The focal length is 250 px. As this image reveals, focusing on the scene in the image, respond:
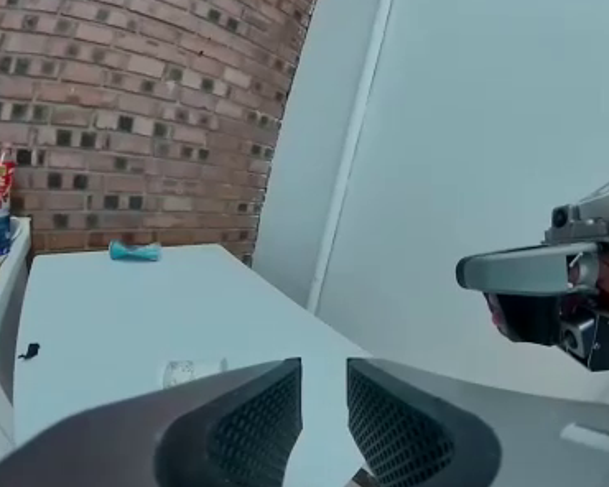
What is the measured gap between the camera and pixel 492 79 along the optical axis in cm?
45.1

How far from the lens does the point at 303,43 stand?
896 millimetres

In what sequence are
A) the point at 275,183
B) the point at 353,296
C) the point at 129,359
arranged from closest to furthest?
the point at 129,359
the point at 353,296
the point at 275,183

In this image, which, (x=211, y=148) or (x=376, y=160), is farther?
(x=211, y=148)

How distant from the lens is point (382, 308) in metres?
0.71

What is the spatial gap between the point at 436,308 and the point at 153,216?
36.82 inches

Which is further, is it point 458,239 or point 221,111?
point 221,111

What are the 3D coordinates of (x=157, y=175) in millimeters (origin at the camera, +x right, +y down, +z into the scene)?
(-492, -225, 756)

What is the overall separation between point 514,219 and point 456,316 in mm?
282

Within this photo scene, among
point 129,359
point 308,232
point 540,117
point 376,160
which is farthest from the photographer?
point 308,232

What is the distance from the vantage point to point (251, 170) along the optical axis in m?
0.99

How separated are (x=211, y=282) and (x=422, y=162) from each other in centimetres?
65.7

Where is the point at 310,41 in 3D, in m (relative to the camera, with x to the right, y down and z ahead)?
(0.009, -0.841, 0.867)

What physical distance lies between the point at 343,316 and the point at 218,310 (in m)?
0.44

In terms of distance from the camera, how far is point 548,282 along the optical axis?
0.396ft

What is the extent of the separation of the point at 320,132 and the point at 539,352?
939mm

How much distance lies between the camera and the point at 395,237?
0.67 m

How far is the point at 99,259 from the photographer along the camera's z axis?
59.4 centimetres

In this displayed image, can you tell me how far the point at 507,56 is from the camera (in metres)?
0.41

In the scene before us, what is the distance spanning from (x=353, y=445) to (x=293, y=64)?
1.23m

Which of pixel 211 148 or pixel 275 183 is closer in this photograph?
pixel 211 148

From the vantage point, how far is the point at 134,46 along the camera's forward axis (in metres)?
0.55

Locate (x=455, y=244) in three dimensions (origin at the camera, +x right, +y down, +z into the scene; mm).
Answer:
(378, 2, 559)
